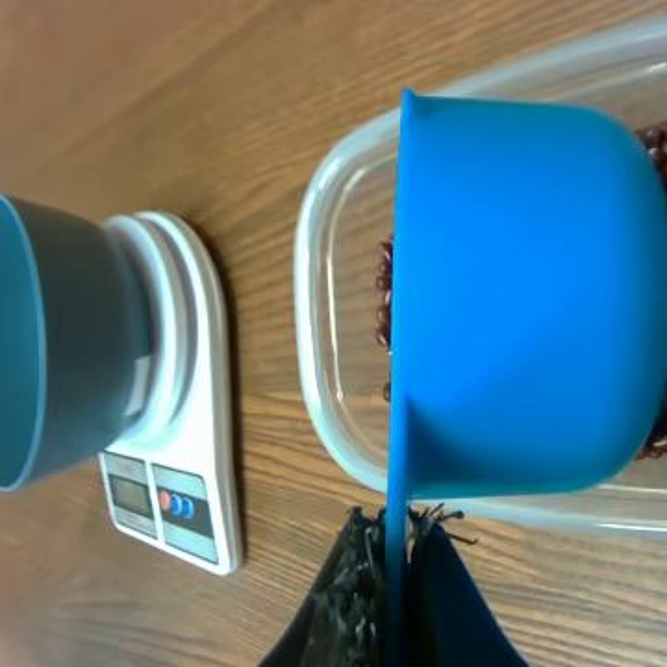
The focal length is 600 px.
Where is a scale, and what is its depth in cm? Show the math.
Pixel: (169, 460)
Opposite edges: (151, 211), (173, 555)
Size in the image = √((173 - 151)² + (555 - 211)²) = 345 px
Physical size ≈ 22.1 cm
Distance = focal length · physical size / size in the image = 600 · 22.1 / 345 = 38.4 cm
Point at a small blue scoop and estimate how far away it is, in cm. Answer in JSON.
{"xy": [532, 315], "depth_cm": 9.6}
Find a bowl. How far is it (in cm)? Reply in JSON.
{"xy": [647, 67], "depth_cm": 13.6}
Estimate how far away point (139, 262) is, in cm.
34.6
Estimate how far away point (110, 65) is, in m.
0.467
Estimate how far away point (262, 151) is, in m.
0.341
